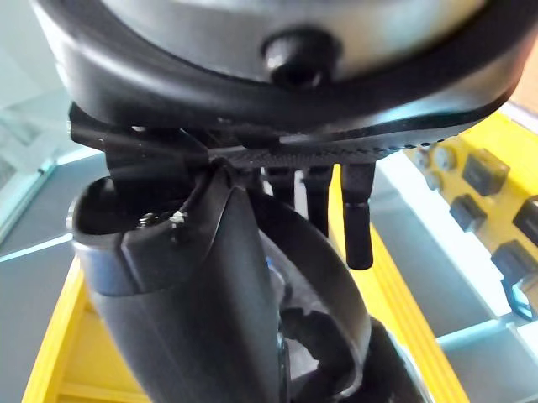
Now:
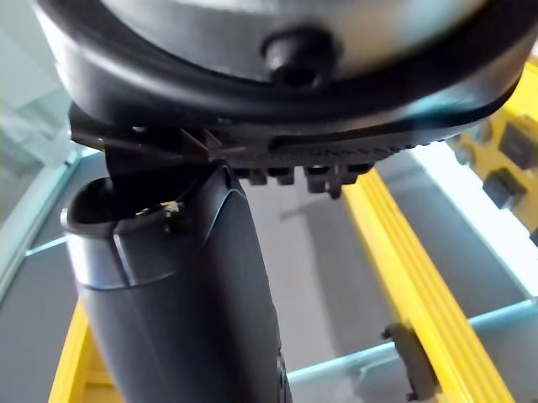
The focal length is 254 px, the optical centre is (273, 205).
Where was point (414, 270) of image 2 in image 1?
[388, 283]
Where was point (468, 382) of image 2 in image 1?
[434, 381]
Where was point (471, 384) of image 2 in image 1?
[436, 383]
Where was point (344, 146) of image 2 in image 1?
on the gripper
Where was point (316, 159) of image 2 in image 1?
on the gripper
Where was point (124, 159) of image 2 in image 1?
on the gripper
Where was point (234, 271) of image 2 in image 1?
on the gripper
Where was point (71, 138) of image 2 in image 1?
on the gripper
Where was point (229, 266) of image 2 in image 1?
on the gripper
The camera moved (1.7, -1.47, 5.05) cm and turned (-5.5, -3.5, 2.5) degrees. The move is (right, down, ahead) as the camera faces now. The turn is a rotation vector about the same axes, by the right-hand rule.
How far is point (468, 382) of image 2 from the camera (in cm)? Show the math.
Match in image 1: (434, 381)
Lens distortion: small
Without the rotation = (434, 381) rotated by (5.5, 3.5, -2.5) degrees = (453, 346)
Disparity in y = 346 - 382 = -36 px
Pixels from centre = 346 - 205 = 141 px
Depth = (focal length · move down - pixels from centre · move ahead) / disparity = (254 · (-1.47) - 141 · 5.05) / (-36) = (-373.38 - 712.05) / (-36) = -1085.43 / (-36) = 30.2 cm
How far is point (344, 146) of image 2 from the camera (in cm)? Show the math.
Match in image 1: it moves with the camera, so can't triangulate
Depth by eye ≈ 7.0 cm
